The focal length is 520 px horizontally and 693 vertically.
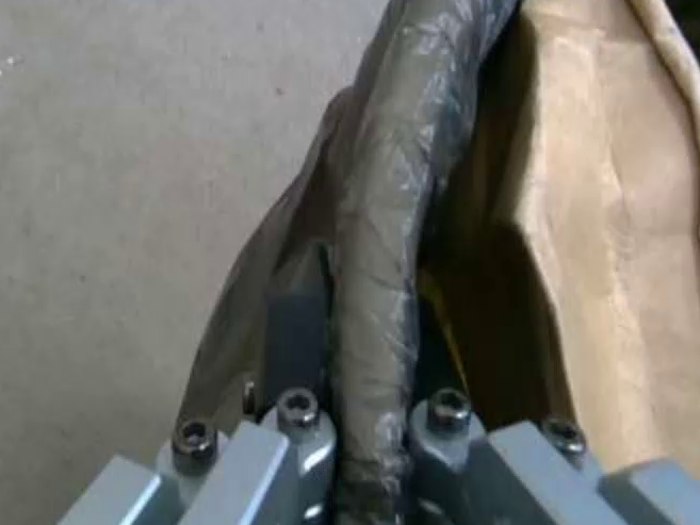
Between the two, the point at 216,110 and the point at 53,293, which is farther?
the point at 216,110

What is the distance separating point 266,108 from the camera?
0.736 metres

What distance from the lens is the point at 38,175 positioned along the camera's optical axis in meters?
0.542

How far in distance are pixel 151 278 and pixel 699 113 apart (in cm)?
49.4

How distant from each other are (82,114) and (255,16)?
331mm

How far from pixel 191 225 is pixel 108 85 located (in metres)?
0.199

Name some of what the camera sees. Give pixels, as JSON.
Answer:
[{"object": "paper bag", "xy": [623, 242]}]

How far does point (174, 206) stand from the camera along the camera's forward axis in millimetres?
592

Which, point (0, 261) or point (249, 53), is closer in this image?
point (0, 261)

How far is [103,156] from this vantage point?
0.589 meters

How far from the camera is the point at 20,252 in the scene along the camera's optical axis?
0.491 meters

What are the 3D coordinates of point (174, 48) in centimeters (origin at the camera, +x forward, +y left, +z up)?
(72.9, 25.3, 23.1)

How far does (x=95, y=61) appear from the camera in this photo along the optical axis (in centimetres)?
65.9

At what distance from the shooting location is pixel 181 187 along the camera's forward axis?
609 mm

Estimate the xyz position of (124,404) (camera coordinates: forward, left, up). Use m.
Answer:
(0.460, 0.210, -0.099)

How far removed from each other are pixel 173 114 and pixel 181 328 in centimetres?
25.2

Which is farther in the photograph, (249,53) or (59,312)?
(249,53)

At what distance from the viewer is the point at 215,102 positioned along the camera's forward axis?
706mm
